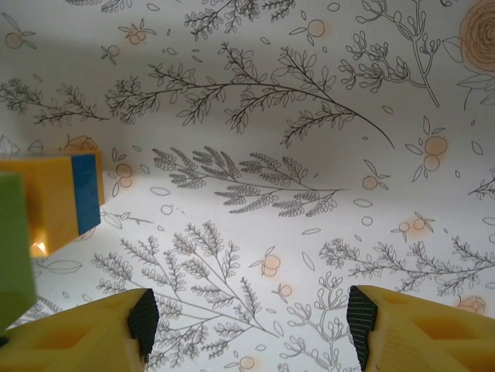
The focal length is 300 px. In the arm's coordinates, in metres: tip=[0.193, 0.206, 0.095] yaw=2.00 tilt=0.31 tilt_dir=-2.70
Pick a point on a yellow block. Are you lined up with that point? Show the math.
Yellow block: pixel (72, 196)
Where the gripper would land: (251, 228)
Error right in the image ≈ -0.081 m
Error up in the image ≈ 0.027 m
Image right, in the arm's axes = (cos(yaw), sin(yaw)) = (cos(2.00), sin(2.00)) = (-0.416, 0.909)
Image up, in the arm's axes = (-sin(yaw), cos(yaw)) = (-0.909, -0.416)
Move = error right * image right + error up * image up = -0.081 * (-0.416, 0.909) + 0.027 * (-0.909, -0.416) = (0.009, -0.085) m
Target = tip + move = (0.193, 0.206) + (0.009, -0.085) = (0.202, 0.121) m
Distance to move = sqrt(0.009^2 + (-0.085)^2) = 0.085 m
Lined up (within 0.02 m)? 0.085 >= 0.02, so no
